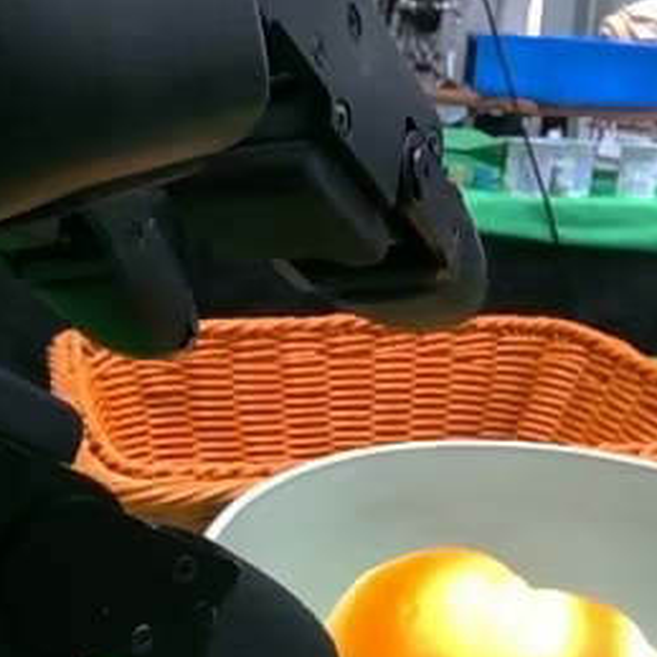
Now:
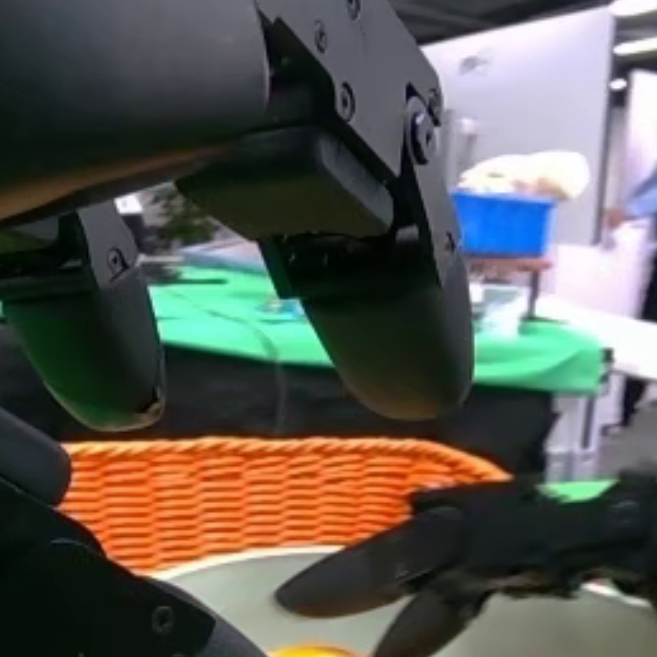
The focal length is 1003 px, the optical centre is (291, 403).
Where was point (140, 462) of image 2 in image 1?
[270, 339]
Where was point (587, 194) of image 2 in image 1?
out of view
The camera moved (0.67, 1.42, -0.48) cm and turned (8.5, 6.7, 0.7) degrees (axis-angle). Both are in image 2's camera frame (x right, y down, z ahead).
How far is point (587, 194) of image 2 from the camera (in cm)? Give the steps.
Match in image 1: out of view, so can't triangulate
Depth ~ 148.4 cm
